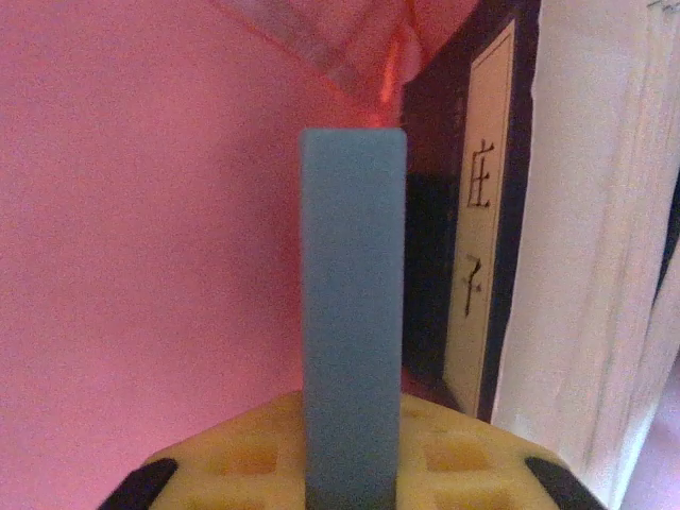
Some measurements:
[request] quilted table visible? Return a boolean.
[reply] False
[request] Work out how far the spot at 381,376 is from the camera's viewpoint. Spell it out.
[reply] Fifty-eight millimetres
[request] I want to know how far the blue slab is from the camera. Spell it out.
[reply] Fifty-six millimetres
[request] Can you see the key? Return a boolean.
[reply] False
